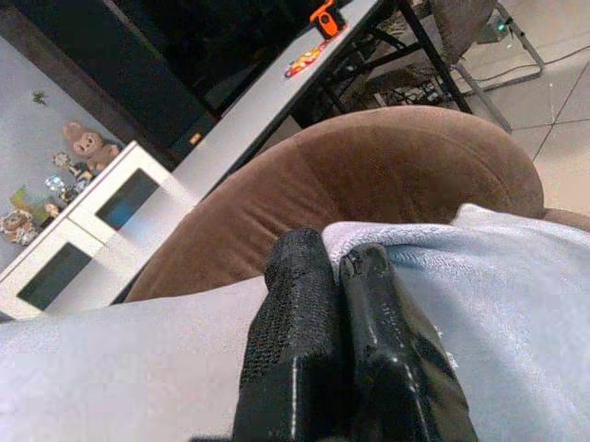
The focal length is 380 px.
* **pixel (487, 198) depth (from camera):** 61 cm
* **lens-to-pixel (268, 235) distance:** 72 cm
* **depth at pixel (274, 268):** 8 cm
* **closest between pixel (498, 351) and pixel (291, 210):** pixel (498, 351)
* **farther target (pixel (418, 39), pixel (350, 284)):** pixel (418, 39)
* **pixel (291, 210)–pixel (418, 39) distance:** 88 cm
